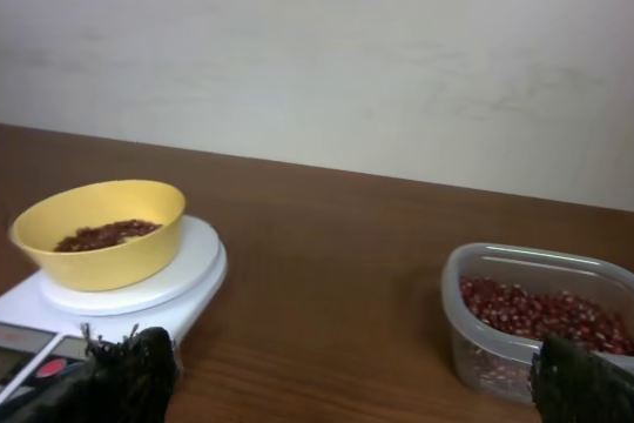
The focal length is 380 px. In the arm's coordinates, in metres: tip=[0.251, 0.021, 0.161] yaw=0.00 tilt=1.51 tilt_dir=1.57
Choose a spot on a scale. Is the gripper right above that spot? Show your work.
Scale: at (36, 315)
Going straight down, the gripper lands: below the picture
Offset right in the picture ≈ -0.237 m
Offset up in the picture ≈ 0.146 m
Picture right, in the arm's axes = (cos(yaw), sin(yaw)) = (cos(0.00), sin(0.00)) = (1.000, 0.000)
Picture up, in the arm's axes = (-sin(yaw), cos(yaw)) = (0.000, 1.000)
Move = offset right × picture right + offset up × picture up = -0.237 × (1.000, 0.000) + 0.146 × (0.000, 1.000) = (-0.237, 0.146) m
Target = tip + move = (0.251, 0.021) + (-0.237, 0.146) = (0.014, 0.167) m
Distance to move = √((-0.237)² + 0.146²) = 0.278 m
Lined up (within 0.02 m)? 0.278 ≥ 0.02, so no
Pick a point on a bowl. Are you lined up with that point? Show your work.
Bowl: at (105, 269)
Going straight down, the gripper lands: below the picture
Offset right in the picture ≈ -0.179 m
Offset up in the picture ≈ 0.152 m
Picture right, in the arm's axes = (cos(yaw), sin(yaw)) = (cos(0.00), sin(0.00)) = (1.000, 0.000)
Picture up, in the arm's axes = (-sin(yaw), cos(yaw)) = (0.000, 1.000)
Move = offset right × picture right + offset up × picture up = -0.179 × (1.000, 0.000) + 0.152 × (0.000, 1.000) = (-0.179, 0.152) m
Target = tip + move = (0.251, 0.021) + (-0.179, 0.152) = (0.072, 0.173) m
Distance to move = √((-0.179)² + 0.152²) = 0.235 m
Lined up (within 0.02 m)? 0.235 ≥ 0.02, so no
